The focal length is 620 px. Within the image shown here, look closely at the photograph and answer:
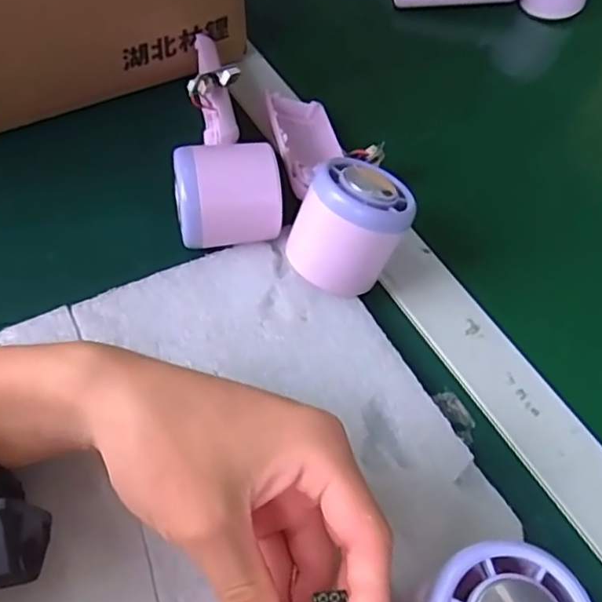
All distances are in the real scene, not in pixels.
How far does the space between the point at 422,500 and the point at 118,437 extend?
0.143 metres

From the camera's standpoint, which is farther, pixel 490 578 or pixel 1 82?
pixel 1 82

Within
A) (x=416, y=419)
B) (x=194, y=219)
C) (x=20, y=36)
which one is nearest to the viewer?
(x=416, y=419)

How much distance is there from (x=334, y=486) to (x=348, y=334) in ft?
0.426

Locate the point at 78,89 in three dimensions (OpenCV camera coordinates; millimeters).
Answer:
(-152, -145, 428)

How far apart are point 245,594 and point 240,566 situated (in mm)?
10

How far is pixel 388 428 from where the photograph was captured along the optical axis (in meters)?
0.300

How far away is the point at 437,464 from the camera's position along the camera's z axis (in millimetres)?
291

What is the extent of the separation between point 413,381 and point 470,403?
35 mm

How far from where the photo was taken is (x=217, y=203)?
0.347 metres

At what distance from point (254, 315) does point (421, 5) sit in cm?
35.9

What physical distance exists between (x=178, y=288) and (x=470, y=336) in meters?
0.163

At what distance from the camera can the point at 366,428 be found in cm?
29.9

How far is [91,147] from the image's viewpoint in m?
0.441

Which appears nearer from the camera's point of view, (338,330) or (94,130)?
(338,330)

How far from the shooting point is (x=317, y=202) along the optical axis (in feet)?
1.051

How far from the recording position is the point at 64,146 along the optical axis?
0.434m

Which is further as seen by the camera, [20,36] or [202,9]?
[202,9]

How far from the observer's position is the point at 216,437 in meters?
0.206

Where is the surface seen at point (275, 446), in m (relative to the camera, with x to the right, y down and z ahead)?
(-0.009, 0.049, 0.207)

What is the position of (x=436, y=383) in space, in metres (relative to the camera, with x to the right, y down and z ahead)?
(0.071, 0.043, 0.328)

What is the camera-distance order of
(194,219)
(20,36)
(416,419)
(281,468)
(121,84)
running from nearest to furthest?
1. (281,468)
2. (416,419)
3. (194,219)
4. (20,36)
5. (121,84)

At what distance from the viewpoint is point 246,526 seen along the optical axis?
0.206 m
